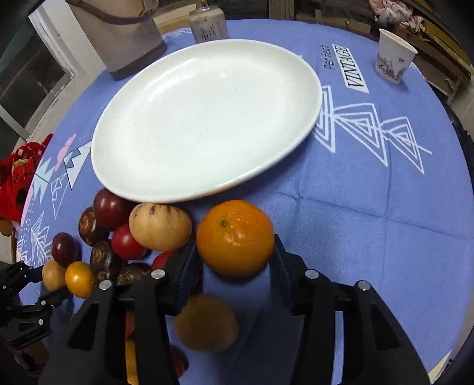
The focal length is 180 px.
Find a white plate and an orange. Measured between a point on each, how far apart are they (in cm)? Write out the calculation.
White plate: at (213, 114), depth ≈ 17.2 cm
Orange: at (234, 237), depth ≈ 9.1 cm
Difference in the image plane ≈ 10.6 cm
Depth difference = 17.2 - 9.1 = 8.1 cm
Straight-line distance = √(difference in the image plane² + depth difference²) = √(10.6² + 8.1²) = 13.3 cm
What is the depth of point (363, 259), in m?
0.105
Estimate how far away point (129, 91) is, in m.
0.199
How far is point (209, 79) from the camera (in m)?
0.200
